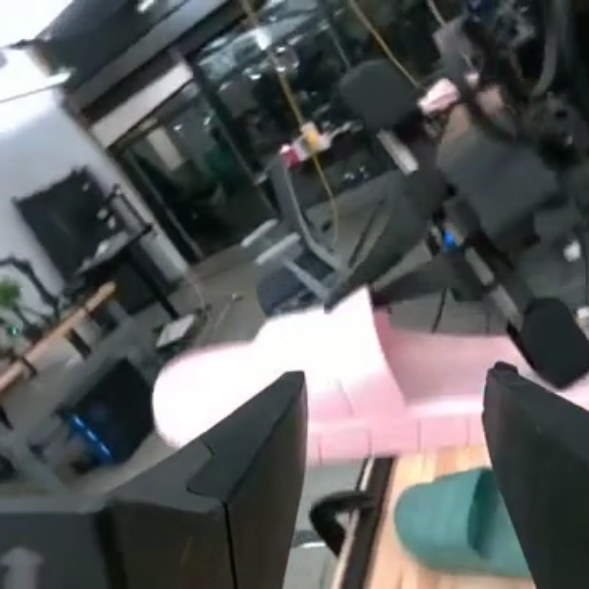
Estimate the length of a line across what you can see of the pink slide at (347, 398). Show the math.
True size ≈ 7.5 cm
Edges: (338, 309), (354, 458)
Size in the image = √((354 - 338)² + (458 - 309)²) = 150 px
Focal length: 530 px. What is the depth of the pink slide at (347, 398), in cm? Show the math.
Distance = focal length · true size / size in the image = 530 · 7.5 / 150 = 26.5 cm
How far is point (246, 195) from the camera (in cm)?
503.2
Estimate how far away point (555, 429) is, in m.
0.077
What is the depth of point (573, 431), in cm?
7.6
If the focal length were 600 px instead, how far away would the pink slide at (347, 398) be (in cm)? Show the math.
Distance = focal length · true size / size in the image = 600 · 7.5 / 150 = 30.0 cm
